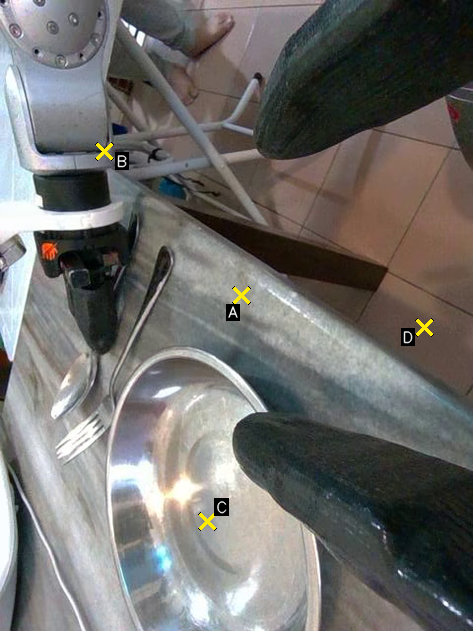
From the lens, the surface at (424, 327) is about 844 mm away.
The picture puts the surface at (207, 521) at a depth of 224 mm.
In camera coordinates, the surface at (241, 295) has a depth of 219 mm.
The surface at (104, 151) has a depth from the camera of 261 mm.
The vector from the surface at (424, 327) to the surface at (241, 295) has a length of 739 mm.
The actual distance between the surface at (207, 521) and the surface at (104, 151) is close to 235 mm.
